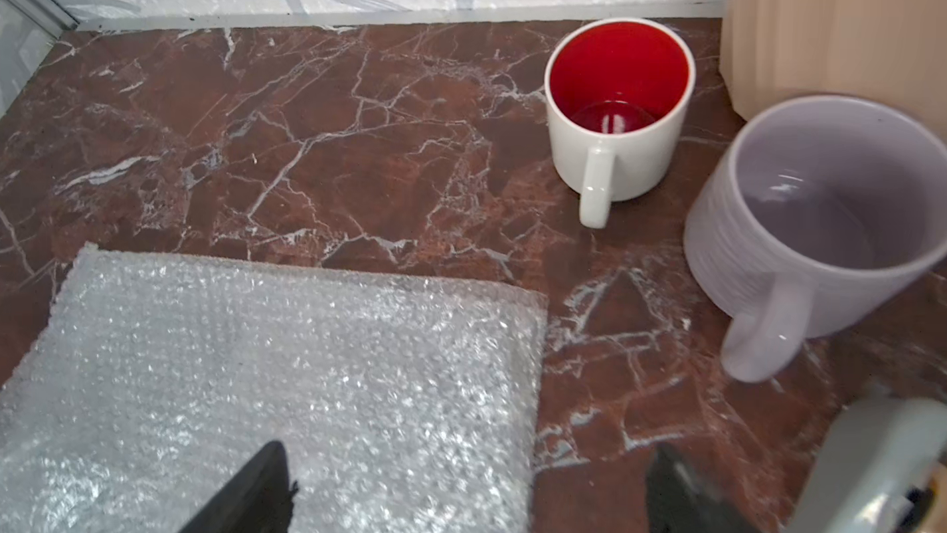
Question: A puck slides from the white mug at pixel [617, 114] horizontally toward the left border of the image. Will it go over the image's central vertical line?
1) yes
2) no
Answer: 1

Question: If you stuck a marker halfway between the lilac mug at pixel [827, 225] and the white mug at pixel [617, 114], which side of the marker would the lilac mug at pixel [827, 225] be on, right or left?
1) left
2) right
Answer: 2

